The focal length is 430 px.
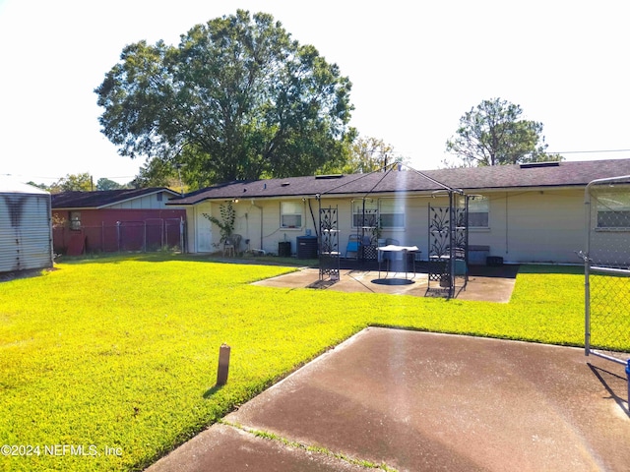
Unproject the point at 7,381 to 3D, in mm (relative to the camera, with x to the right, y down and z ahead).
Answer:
(-3348, 1580, 4629)

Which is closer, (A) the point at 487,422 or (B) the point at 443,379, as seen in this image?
(A) the point at 487,422

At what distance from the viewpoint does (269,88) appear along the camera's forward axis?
31922mm

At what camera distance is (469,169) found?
16.6 m

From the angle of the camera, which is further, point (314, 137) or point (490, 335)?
point (314, 137)

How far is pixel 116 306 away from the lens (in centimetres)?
838

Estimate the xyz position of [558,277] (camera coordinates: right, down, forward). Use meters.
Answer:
(6.13, 1.05, 10.70)

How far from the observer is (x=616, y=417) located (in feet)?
12.2

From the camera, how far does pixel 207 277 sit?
1180cm

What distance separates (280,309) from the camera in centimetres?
782

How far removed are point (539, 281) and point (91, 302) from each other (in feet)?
33.3

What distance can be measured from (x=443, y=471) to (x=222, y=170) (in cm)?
2990

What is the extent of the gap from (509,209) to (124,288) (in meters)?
11.8

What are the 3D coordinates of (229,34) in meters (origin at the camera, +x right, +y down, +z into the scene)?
(-5.98, -14.15, 29.89)

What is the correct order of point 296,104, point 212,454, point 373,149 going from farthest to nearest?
point 373,149, point 296,104, point 212,454

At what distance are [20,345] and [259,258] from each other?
440 inches

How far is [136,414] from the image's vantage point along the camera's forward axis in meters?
3.79

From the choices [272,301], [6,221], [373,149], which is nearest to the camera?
[272,301]

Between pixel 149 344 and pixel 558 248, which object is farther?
pixel 558 248

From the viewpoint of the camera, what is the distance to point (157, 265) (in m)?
14.7

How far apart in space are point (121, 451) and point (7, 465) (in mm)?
774

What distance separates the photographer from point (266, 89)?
31953 millimetres

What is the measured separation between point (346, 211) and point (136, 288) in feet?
28.1
